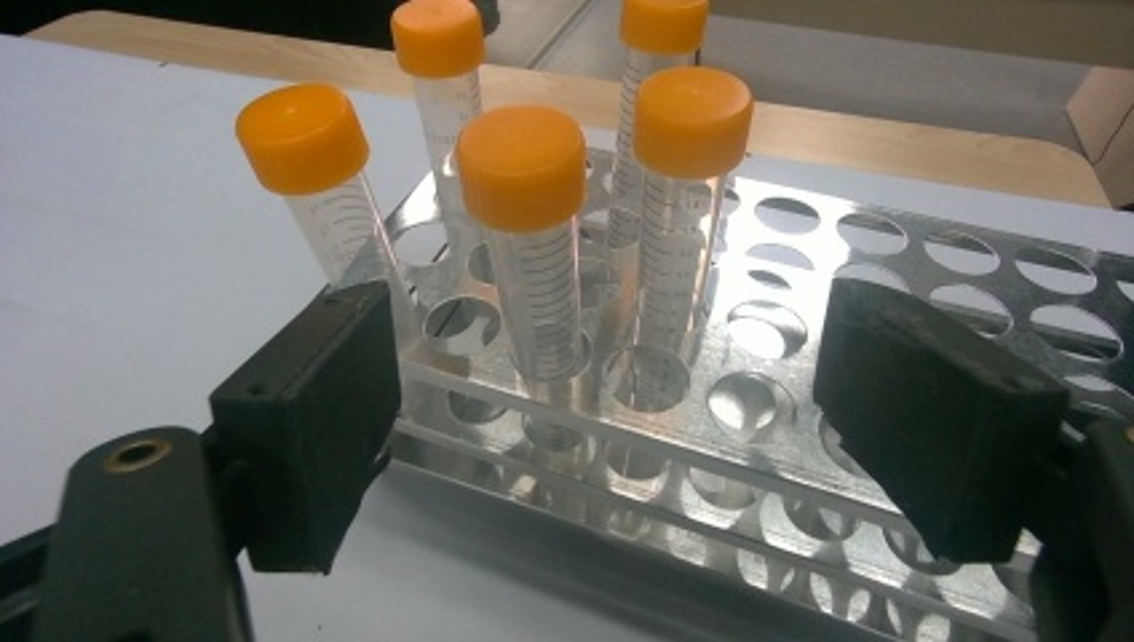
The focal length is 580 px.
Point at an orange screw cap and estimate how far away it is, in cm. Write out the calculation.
Pixel: (694, 100)
Edges: (688, 178), (698, 66)
Apparent size = √((698 - 688)² + (178 - 66)²) = 112 px
True size ≈ 2.1 cm
Depth = focal length × true size / apparent size = 580 × 2.1 / 112 = 10.9 cm
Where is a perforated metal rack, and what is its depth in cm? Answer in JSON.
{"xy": [694, 464], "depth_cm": 12.1}
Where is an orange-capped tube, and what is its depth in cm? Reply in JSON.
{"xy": [522, 145], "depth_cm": 9.2}
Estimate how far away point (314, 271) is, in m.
0.262
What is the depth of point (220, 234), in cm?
28.0
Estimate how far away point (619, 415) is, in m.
0.125
